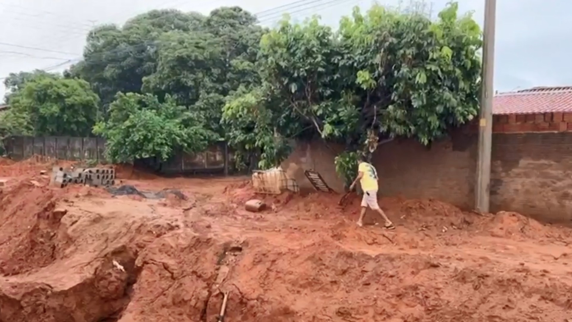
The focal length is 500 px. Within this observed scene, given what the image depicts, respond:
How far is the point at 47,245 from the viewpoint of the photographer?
10.5 meters

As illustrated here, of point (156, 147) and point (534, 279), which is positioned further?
point (156, 147)

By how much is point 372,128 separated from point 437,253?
10.6 feet

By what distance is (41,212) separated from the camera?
11.4 meters

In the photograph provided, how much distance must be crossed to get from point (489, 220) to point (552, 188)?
118 cm

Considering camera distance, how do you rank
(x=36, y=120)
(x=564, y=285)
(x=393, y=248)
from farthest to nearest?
(x=36, y=120) → (x=393, y=248) → (x=564, y=285)

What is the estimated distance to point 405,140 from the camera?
1038cm

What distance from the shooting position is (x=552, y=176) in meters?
8.68

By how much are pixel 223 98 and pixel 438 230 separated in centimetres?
1240

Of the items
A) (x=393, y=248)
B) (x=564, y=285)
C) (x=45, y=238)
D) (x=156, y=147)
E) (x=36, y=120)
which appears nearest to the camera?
(x=564, y=285)

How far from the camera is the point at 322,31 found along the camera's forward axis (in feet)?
32.9

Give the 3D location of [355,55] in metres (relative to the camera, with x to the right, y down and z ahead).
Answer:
(1.36, -2.07, 9.78)

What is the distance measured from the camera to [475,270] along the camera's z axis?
21.6 feet

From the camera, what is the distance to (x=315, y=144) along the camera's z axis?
39.5 ft

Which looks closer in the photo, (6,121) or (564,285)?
(564,285)

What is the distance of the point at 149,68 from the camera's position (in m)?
23.2

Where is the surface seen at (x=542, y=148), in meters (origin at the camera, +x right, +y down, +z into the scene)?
(4.51, -0.22, 8.79)

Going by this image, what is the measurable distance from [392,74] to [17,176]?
539 inches

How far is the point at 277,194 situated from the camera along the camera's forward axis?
1196cm

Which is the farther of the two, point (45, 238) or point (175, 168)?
point (175, 168)

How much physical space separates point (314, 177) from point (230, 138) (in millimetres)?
3044

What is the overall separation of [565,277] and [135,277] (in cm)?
663

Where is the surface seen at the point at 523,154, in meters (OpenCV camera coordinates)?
(4.28, -0.11, 9.02)
